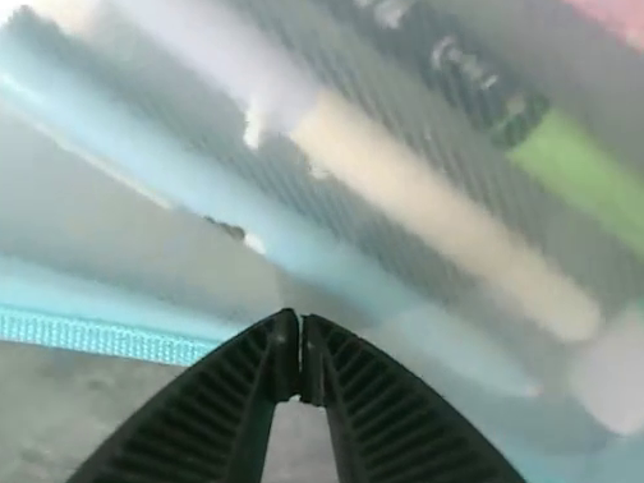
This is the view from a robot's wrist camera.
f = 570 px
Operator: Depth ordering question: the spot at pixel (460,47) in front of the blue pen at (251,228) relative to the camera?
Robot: yes
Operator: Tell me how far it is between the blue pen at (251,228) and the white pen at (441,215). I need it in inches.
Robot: 1.7
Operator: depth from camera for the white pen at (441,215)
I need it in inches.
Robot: 5.1
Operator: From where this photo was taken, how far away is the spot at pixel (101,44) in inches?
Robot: 4.7
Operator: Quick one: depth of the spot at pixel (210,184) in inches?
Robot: 5.2
